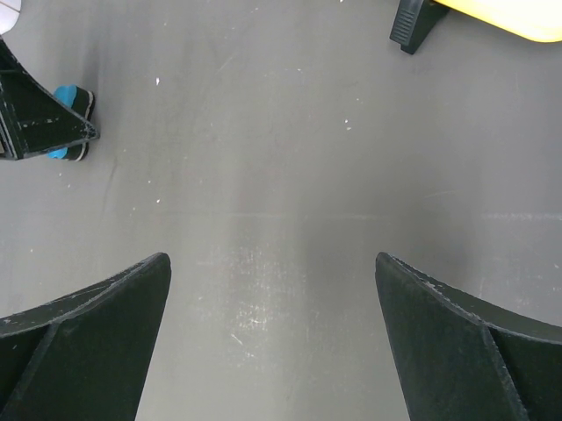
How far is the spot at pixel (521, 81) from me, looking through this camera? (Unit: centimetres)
About 17.9 centimetres.
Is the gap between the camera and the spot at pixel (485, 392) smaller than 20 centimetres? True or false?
True.
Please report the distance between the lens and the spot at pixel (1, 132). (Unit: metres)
About 0.252 metres.
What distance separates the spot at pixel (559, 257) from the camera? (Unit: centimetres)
About 16.6 centimetres.
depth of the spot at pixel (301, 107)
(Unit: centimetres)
About 23.7 centimetres.
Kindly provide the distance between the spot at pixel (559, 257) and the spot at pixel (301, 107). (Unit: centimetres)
About 17.0 centimetres.
